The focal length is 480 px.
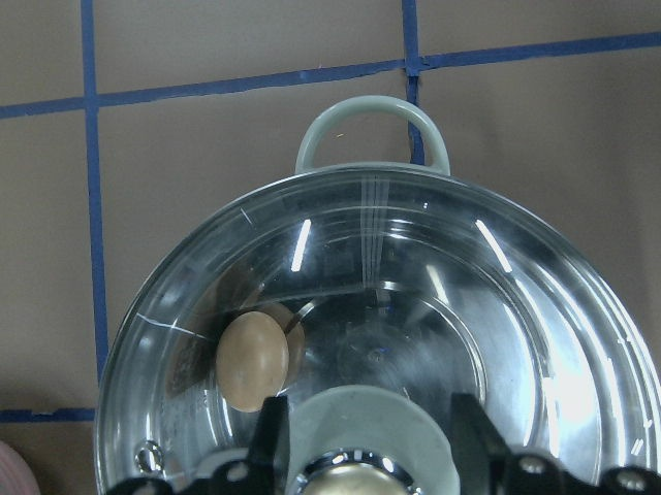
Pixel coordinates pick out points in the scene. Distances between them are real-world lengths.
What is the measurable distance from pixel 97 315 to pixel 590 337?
32.8 centimetres

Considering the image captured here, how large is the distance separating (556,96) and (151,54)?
0.968 ft

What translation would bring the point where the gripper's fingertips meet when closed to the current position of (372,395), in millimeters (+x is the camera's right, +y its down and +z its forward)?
(1, -8, 4)

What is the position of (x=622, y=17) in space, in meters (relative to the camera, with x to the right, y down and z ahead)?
(0.194, -0.155, 0.322)

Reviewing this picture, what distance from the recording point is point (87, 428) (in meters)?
0.36

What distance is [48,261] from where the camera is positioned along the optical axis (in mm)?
365

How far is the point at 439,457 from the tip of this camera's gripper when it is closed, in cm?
2.5

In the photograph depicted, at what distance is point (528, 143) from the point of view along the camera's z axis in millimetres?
327

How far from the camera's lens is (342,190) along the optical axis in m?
0.22

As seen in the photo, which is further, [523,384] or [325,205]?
[523,384]

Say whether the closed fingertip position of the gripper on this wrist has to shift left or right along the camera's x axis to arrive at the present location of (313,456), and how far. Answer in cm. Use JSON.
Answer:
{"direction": "left", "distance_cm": 1.8}

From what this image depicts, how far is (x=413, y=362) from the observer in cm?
28.8

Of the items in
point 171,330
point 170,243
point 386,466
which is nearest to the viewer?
point 386,466

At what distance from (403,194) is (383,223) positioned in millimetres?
26

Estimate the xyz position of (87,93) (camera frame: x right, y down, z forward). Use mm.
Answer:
(-191, -116, 365)

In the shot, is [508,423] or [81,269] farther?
[81,269]

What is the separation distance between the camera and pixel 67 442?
14.10 inches

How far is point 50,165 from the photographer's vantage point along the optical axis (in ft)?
1.20

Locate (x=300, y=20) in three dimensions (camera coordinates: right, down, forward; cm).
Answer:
(-2.7, -16.4, 34.7)

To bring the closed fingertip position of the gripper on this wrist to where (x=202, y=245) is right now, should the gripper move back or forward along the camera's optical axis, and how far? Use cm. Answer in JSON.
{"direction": "forward", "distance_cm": 6.0}

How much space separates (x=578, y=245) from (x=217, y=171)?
10.19 inches

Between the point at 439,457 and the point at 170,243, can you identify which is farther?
the point at 170,243

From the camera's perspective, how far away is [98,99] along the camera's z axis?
363mm

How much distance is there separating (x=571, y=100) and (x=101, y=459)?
1.138ft

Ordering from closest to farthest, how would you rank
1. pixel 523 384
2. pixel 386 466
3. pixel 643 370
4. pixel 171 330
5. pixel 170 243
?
pixel 386 466, pixel 643 370, pixel 171 330, pixel 523 384, pixel 170 243

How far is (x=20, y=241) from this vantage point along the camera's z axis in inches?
14.48

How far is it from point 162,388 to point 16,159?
0.26 m
